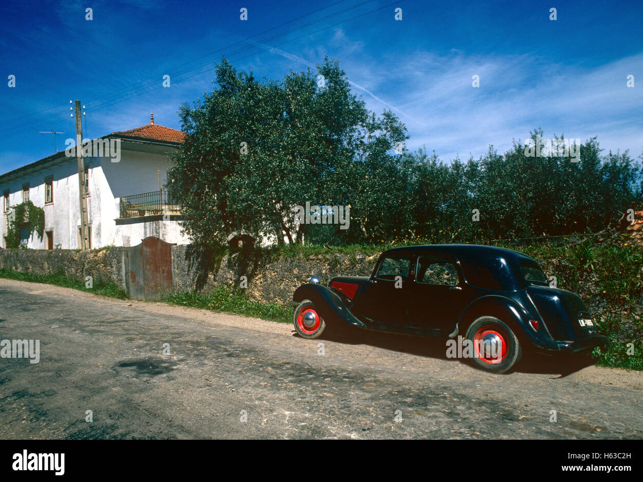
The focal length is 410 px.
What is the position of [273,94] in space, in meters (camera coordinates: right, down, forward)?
(-1.40, -4.26, 11.84)

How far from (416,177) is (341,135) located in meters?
3.83

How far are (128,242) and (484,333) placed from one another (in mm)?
19258

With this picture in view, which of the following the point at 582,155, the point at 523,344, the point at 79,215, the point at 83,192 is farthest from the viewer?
the point at 79,215

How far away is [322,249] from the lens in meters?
9.88

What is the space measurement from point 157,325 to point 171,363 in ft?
12.1

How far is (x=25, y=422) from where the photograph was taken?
12.2 feet

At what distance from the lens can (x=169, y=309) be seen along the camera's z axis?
38.1 feet

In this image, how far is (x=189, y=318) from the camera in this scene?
32.6 feet

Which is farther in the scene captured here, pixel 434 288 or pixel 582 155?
pixel 582 155

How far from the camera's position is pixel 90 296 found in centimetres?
1435

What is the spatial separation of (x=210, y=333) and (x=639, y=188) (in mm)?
22906

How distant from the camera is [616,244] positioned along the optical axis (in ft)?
22.6

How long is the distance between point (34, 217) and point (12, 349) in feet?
87.5

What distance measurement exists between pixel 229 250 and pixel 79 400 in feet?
25.6

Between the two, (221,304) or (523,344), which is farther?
(221,304)

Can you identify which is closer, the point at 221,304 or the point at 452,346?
the point at 452,346

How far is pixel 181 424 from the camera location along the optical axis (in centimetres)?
358

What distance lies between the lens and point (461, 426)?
3.54m

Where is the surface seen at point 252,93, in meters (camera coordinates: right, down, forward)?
(-1.96, -4.22, 11.62)

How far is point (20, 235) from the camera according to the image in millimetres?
30559

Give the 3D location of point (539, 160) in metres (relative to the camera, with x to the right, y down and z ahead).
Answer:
(8.13, -3.01, 15.20)
